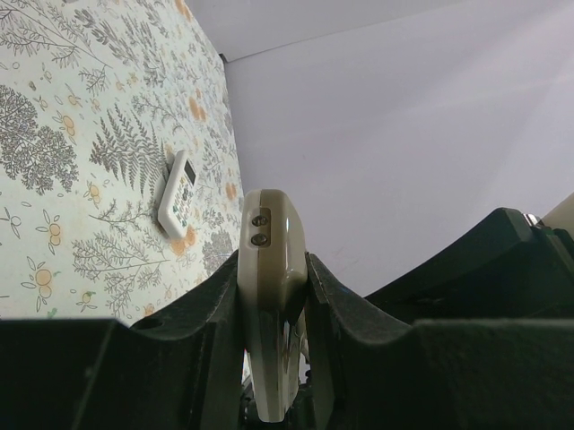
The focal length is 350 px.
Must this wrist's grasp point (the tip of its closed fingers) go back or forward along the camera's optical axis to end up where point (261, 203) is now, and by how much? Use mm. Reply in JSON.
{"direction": "back", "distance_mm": 28}

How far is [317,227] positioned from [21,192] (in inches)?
26.11

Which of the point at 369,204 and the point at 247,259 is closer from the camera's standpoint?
the point at 247,259

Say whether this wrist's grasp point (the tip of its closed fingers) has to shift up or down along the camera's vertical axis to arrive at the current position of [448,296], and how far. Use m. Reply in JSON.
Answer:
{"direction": "down", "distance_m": 0.022}

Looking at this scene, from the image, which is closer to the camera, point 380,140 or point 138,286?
point 138,286

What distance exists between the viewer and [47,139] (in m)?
0.265

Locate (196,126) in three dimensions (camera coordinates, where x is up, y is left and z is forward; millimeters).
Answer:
(156, 142, 599)

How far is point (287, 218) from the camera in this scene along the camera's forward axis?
0.390 ft

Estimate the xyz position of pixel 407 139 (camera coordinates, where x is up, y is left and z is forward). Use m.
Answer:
(0.186, -0.300, 0.823)

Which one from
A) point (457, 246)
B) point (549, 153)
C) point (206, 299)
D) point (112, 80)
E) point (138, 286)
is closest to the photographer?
point (206, 299)

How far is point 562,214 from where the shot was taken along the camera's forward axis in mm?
156

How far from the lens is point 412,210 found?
80.4 centimetres

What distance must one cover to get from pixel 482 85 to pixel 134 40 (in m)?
0.751

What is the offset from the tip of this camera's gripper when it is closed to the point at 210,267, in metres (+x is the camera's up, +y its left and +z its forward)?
(-0.057, 0.105, 0.391)

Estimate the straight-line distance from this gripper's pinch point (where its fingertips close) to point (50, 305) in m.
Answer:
0.185

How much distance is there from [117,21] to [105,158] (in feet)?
0.605

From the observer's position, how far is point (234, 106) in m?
0.915

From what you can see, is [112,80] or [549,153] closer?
[112,80]

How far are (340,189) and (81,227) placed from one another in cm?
64.1

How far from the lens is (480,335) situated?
33 millimetres

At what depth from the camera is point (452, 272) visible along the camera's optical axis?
0.168m

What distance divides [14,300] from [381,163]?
757 millimetres

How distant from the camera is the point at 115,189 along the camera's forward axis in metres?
0.338

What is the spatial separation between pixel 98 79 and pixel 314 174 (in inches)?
22.69

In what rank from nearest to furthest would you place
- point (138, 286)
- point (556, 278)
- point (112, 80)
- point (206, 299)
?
point (206, 299) < point (556, 278) < point (138, 286) < point (112, 80)

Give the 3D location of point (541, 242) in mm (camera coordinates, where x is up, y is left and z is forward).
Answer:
(-10, -112, 149)

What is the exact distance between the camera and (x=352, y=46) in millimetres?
874
